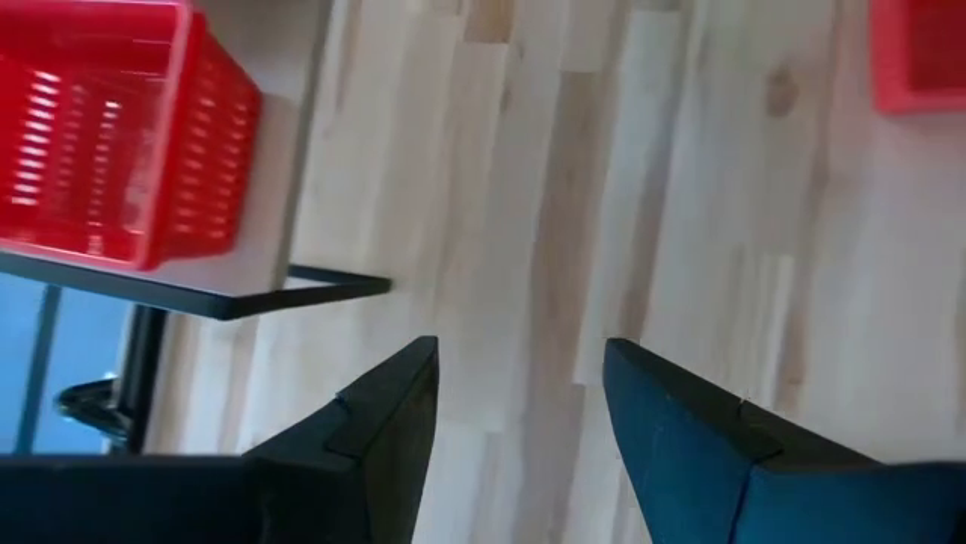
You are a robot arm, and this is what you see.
How far in front of the end effector tip, along its axis, is the red basket at pixel [132, 100] (cm)? Just the number.
Answer: 19.5
Is the red basket at pixel [132, 100] sitting left or right of the fingertips?
Answer: left
